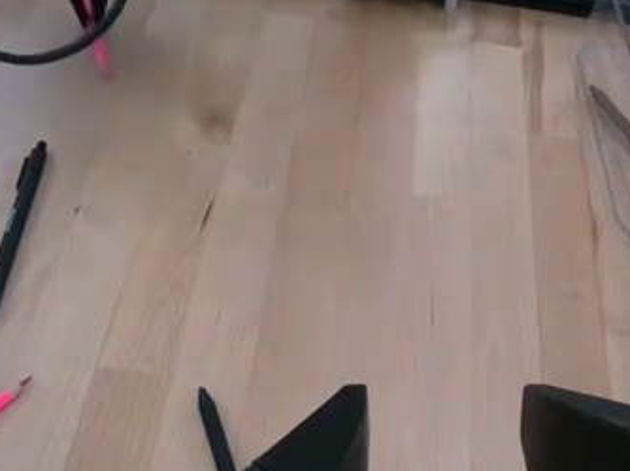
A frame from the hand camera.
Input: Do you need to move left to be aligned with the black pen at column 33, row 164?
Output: yep
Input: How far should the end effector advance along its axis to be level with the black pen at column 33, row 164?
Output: 34.9 cm from the fingertips.
